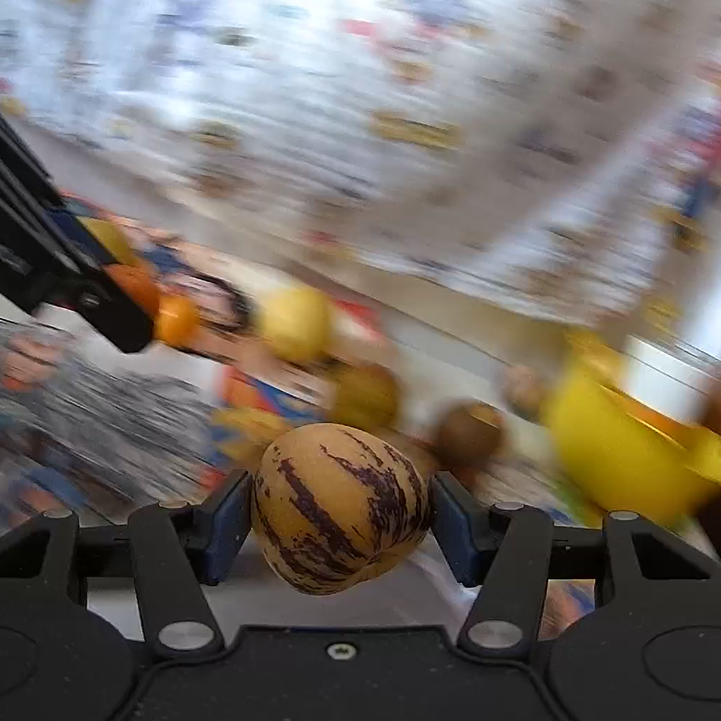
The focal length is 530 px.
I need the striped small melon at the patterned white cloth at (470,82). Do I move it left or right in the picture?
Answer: right
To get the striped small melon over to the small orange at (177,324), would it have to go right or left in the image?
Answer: left
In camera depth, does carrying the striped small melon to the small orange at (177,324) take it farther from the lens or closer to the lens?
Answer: farther
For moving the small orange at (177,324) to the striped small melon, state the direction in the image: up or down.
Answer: down
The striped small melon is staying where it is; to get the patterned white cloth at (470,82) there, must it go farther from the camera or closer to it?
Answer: closer
